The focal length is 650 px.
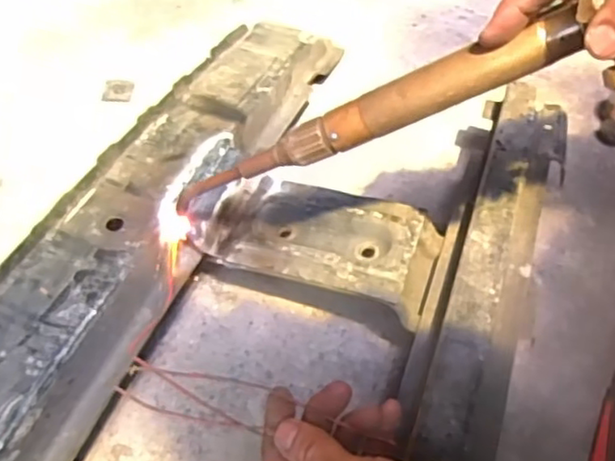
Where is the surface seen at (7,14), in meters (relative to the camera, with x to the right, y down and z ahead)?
(-0.369, -0.266, 0.795)

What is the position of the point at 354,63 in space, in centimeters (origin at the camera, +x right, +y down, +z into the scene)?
(5.7, -19.9, 76.5)

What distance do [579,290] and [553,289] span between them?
0.082 feet

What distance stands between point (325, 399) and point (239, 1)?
0.604 metres

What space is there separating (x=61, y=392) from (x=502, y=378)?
0.949ft

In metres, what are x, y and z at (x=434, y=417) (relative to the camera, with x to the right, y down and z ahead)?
(0.079, 0.117, 0.409)

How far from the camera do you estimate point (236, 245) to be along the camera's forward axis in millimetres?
507

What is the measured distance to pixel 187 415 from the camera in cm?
50.2

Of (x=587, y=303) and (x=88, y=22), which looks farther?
(x=88, y=22)

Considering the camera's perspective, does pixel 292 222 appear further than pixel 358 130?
Yes

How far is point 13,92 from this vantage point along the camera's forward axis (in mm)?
713

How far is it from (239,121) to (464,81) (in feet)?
0.888

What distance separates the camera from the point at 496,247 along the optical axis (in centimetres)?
48.7

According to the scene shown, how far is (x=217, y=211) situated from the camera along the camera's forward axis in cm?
50.6

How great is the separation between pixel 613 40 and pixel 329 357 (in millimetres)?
337

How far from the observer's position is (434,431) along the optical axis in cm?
40.3

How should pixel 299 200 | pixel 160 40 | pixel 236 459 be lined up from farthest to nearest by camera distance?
pixel 160 40 > pixel 299 200 > pixel 236 459

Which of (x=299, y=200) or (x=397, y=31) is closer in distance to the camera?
(x=299, y=200)

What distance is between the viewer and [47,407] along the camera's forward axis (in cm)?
40.6

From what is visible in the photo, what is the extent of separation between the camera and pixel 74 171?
66.1 centimetres

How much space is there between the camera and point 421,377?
1.503 feet

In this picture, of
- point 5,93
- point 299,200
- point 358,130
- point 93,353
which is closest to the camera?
point 358,130

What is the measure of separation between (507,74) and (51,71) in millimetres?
582
